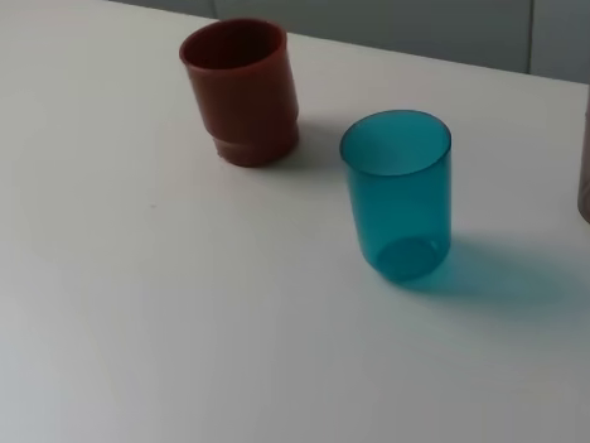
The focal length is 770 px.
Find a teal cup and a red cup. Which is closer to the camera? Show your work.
Teal cup: at (397, 191), depth ≈ 38.0 cm
Red cup: at (243, 88), depth ≈ 48.6 cm
Compare the depths: 38.0 < 48.6
Closer: teal cup
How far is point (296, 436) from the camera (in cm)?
37.2
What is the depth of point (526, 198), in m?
0.473
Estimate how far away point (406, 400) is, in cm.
38.0
